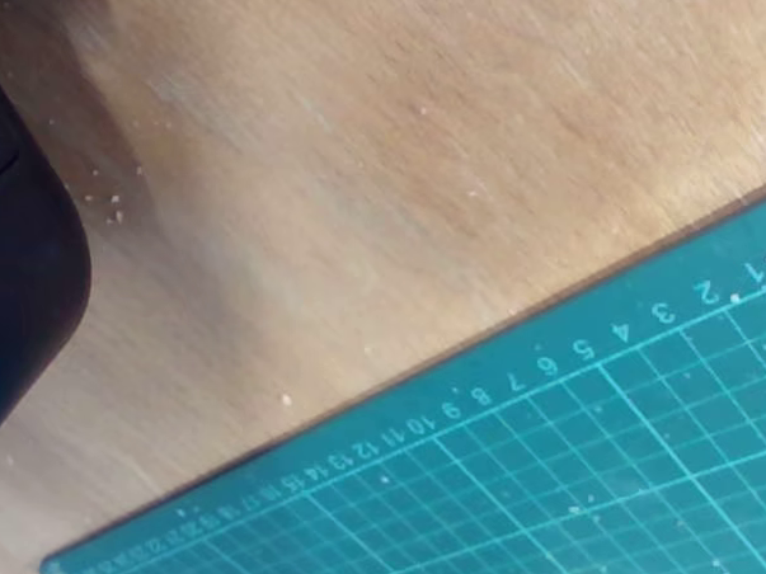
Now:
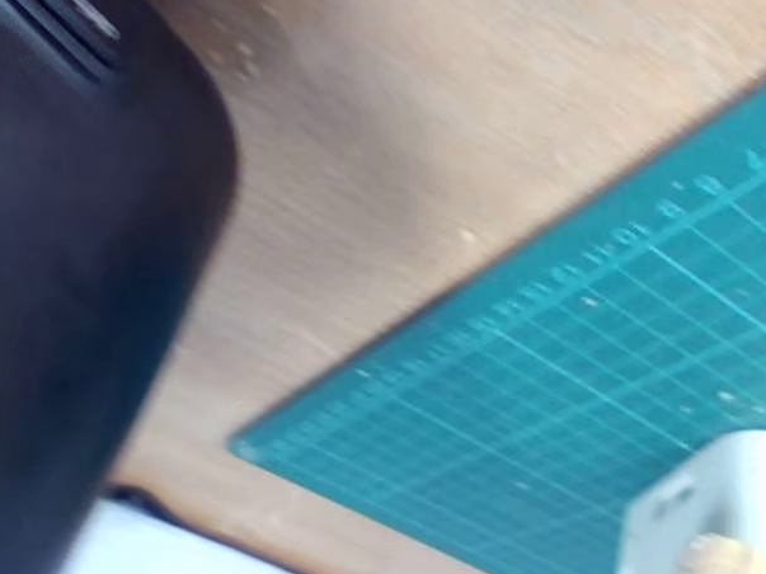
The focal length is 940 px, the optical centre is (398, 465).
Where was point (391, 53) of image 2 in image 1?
[240, 237]
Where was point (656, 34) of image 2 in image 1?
[443, 267]
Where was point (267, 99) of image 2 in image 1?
[126, 243]
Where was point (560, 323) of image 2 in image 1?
[359, 494]
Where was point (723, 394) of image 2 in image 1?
out of view
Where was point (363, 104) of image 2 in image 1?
[213, 273]
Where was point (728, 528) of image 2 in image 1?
out of view
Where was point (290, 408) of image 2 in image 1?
[109, 537]
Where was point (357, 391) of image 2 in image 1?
[173, 530]
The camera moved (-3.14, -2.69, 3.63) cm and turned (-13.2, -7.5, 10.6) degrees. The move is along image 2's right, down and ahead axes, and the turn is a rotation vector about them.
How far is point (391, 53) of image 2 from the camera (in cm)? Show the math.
In image 1: (240, 237)
Lens distortion: small
Corrected for the turn = (240, 237) rotated by (13.2, 7.5, -10.6) degrees = (294, 22)
Disparity in x = 294 − 391 = -97 px
Pixels from centre = 294 − 398 = -104 px
Depth = (focal length × move right − pixels from centre × move ahead) / disparity = (940 × (-3.14) − (-104) × 3.63) / (-97) = (-2951.6 − (-377.52)) / (-97) = -2574.08 / (-97) = 26.5 cm
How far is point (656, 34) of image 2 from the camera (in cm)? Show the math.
In image 1: (443, 267)
Lens distortion: small
Corrected for the turn = (443, 267) rotated by (13.2, 7.5, -10.6) degrees = (514, 4)
Disparity in x = 514 − 656 = -142 px
Pixels from centre = 514 − 398 = 116 px
Depth = (focal length × move right − pixels from centre × move ahead) / disparity = (940 × (-3.14) − 116 × 3.63) / (-142) = (-2951.6 − 421.08) / (-142) = -3372.68 / (-142) = 23.8 cm
